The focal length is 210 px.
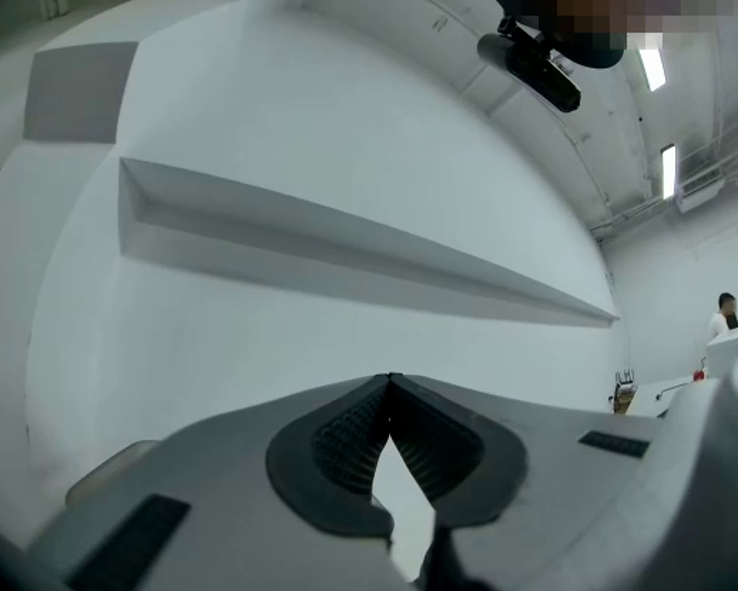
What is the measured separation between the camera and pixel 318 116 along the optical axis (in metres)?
0.450

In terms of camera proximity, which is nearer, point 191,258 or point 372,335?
point 191,258

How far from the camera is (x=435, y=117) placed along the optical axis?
757 millimetres

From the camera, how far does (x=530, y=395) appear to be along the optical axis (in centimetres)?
81.9

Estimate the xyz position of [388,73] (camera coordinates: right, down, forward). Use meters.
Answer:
(0.074, -1.046, 0.711)

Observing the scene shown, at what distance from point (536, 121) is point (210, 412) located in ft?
8.492

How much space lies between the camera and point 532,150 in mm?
1467

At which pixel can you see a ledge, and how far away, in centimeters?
(354,245), 55.9 centimeters

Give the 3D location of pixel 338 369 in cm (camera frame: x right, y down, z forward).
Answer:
(-7.2, 17.3, 49.3)

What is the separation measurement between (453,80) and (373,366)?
1899mm

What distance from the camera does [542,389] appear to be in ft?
2.879

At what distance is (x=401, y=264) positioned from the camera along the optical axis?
25.25 inches

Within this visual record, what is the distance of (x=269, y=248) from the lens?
0.481 m

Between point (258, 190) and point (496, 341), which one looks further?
point (496, 341)

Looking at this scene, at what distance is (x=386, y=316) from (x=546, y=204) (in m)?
1.561

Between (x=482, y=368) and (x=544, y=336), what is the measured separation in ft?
2.082

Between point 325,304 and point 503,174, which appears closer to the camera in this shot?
point 325,304

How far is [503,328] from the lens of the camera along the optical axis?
81.7 cm
